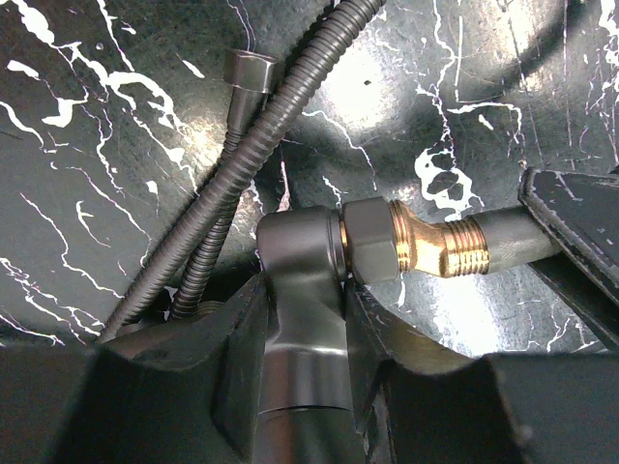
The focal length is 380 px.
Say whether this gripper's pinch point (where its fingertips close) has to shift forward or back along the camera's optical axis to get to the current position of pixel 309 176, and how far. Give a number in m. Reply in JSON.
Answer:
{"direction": "forward", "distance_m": 0.041}

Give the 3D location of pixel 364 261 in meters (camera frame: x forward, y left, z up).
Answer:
(0.124, -0.018, -0.009)

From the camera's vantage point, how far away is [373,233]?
0.122 metres

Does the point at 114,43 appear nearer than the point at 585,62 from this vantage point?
Yes

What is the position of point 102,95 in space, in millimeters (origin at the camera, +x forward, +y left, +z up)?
(162, 91, 61)

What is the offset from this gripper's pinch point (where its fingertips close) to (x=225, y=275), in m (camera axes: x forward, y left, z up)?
(0.063, 0.046, -0.003)

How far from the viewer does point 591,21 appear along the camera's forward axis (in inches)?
6.66

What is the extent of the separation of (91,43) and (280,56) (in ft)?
0.254

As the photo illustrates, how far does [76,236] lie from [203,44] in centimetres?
11.5

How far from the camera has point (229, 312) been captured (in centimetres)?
10.2

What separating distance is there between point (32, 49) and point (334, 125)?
129mm

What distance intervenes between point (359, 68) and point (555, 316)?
215 millimetres

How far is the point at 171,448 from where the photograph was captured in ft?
0.179

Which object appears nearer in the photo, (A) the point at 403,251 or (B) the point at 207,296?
(A) the point at 403,251

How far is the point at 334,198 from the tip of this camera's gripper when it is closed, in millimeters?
63

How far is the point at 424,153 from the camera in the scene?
0.191m

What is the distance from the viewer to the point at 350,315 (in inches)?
5.04

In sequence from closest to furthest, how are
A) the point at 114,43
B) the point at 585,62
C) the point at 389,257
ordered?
1. the point at 389,257
2. the point at 114,43
3. the point at 585,62

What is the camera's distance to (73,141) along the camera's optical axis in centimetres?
17.0

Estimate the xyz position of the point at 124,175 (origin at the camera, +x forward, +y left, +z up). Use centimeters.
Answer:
(18.0, 9.0, 2.9)

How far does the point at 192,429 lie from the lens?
0.194ft

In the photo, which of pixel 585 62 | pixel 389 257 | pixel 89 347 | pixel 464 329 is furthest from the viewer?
pixel 464 329

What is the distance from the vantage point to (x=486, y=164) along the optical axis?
197 millimetres

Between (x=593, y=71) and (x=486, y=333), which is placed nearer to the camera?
(x=593, y=71)

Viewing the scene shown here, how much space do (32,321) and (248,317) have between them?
184mm

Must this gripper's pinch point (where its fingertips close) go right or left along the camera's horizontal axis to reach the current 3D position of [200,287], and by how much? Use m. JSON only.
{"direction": "left", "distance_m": 0.056}

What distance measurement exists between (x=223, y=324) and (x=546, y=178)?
111 millimetres
